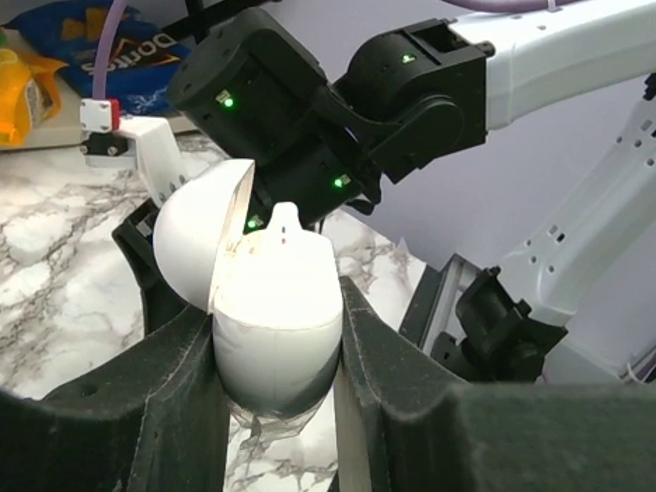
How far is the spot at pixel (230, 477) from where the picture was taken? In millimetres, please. 393
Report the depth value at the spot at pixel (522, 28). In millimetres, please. 309
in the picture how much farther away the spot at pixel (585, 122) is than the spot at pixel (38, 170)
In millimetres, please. 160
